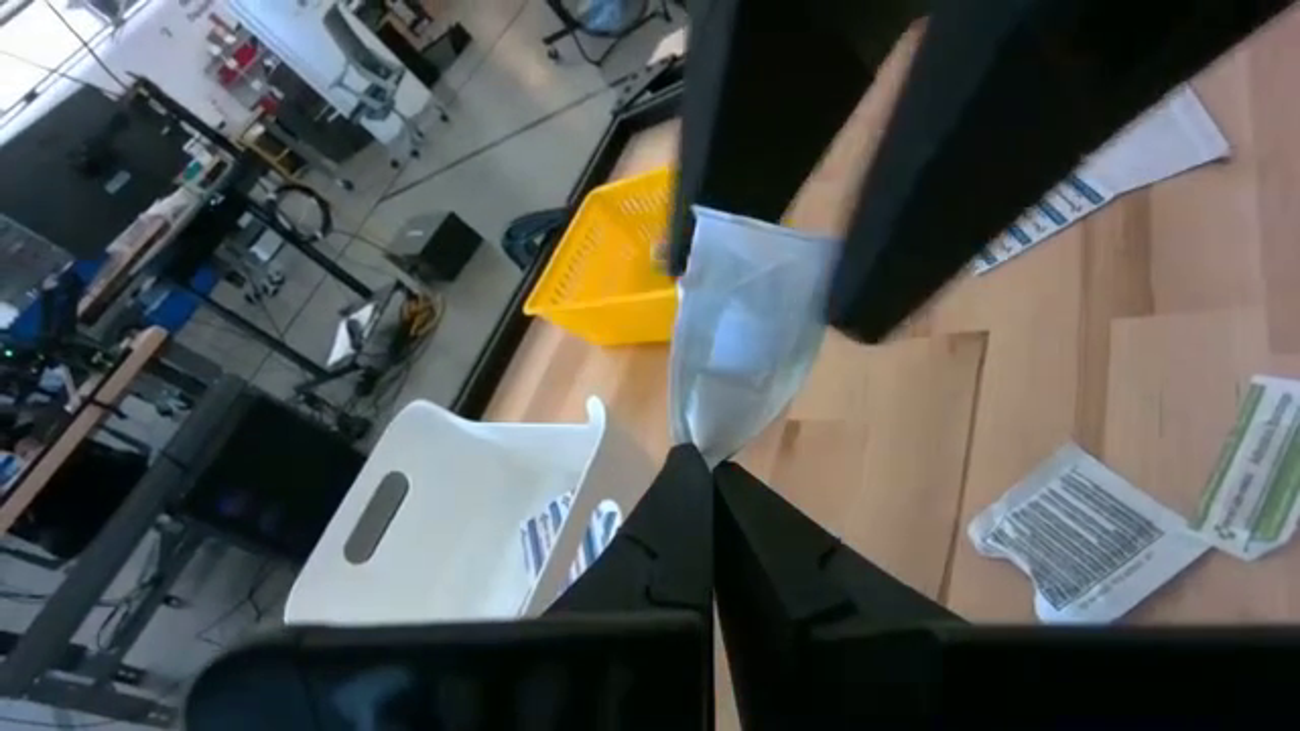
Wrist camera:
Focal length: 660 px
If the items were listed from top to bottom as they appear in the image, would the green-striped strip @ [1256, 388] come after the barcode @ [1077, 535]?
A: yes
B: no
=> B
Approaching the plain white packet @ [752, 287] to sweep it over to the barcode: come at it from the right or left, in camera terms?
A: left
B: right
=> A
If two balls were rolled at equal speed straight from the camera, one to the green-striped strip and one to the plain white packet @ [752, 287], which object would be hit first, the green-striped strip or the plain white packet @ [752, 287]?
A: the plain white packet
B: the green-striped strip
=> A
Which half, bottom or top, does the green-striped strip occupy after the frame is given a three-quarter turn anticlockwise?
A: bottom
B: top
=> A
In a swap of the barcode and the plain white packet @ [752, 287], is the plain white packet @ [752, 287]'s trip across the image toward the right or left?
A: right
B: left
=> A
Applying a synthetic depth-of-field filter focused right near the lens, which would lose less detail, the green-striped strip or the plain white packet @ [752, 287]?
A: the plain white packet
B: the green-striped strip
=> A
